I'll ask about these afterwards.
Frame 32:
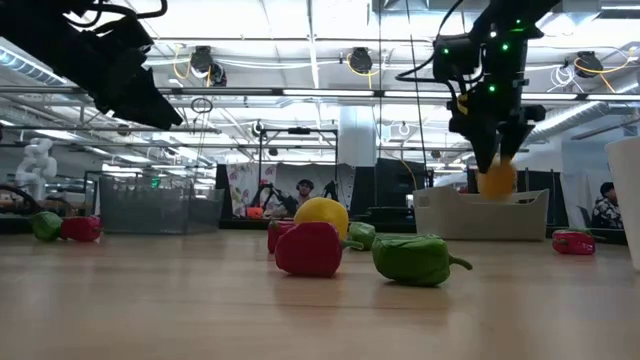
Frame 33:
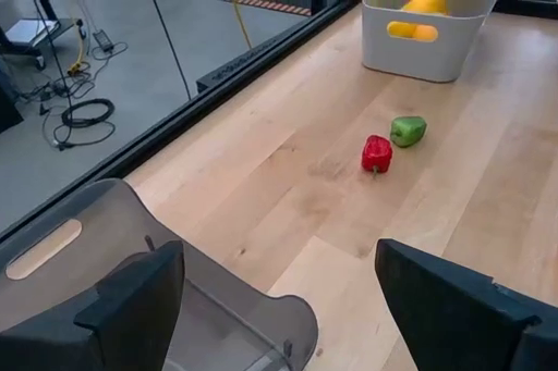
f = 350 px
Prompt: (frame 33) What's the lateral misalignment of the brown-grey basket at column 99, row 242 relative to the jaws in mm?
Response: Left 133 mm

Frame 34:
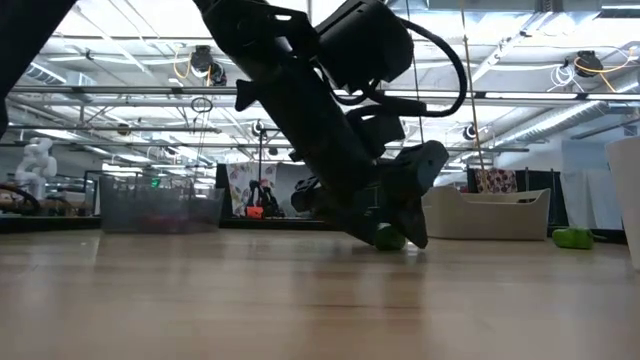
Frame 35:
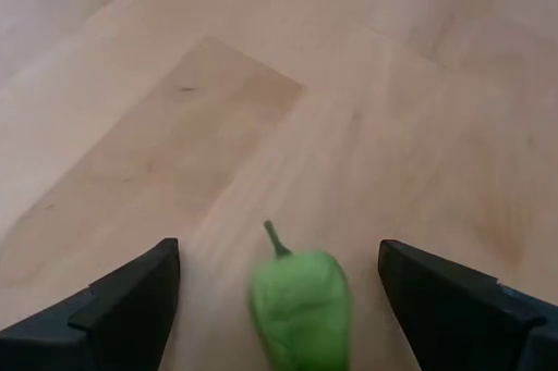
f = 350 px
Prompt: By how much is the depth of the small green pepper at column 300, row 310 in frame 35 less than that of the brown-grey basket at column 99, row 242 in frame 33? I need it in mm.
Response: 195 mm

